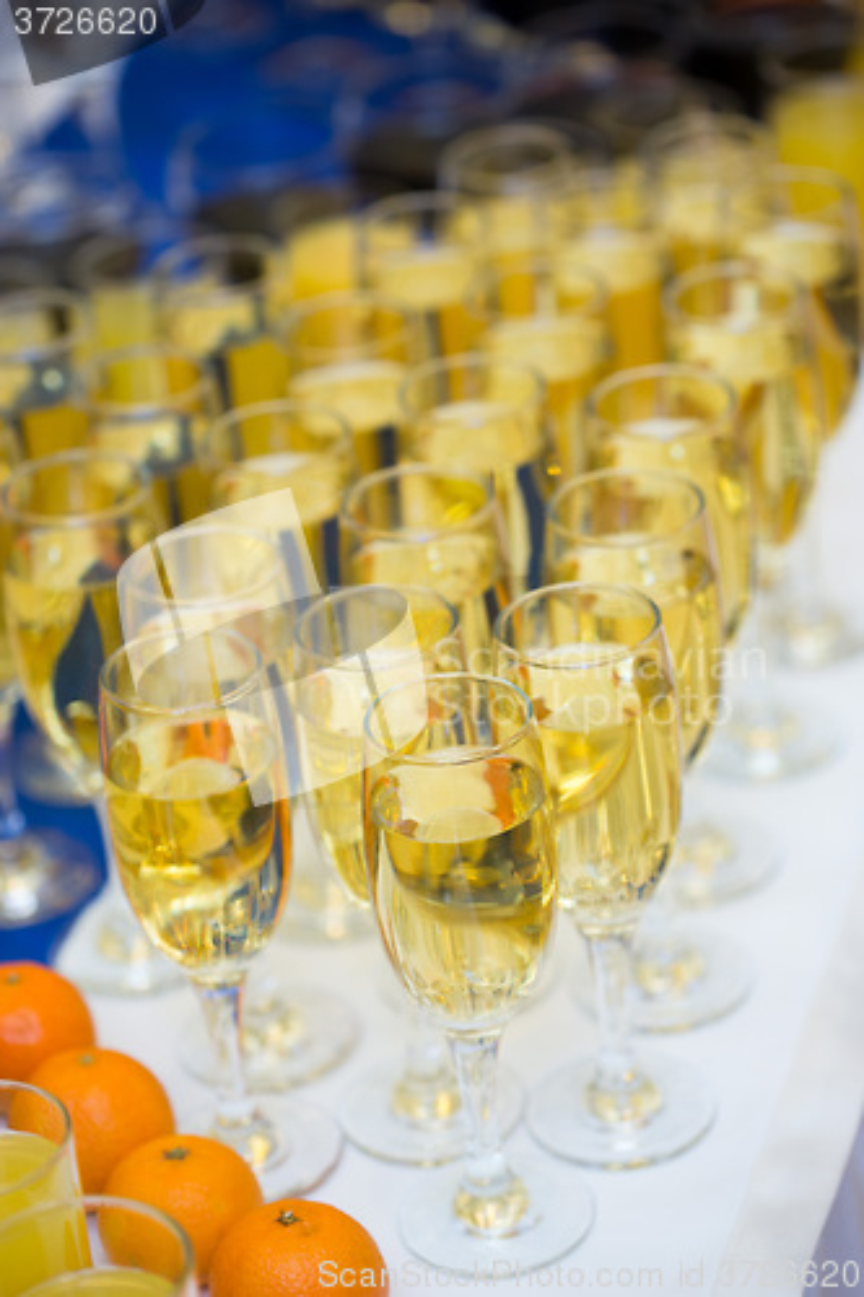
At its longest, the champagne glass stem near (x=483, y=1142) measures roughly seven centimetres.
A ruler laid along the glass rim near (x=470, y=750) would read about five centimetres.
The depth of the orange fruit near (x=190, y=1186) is one hundred one centimetres.
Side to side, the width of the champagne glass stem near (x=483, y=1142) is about one centimetre.
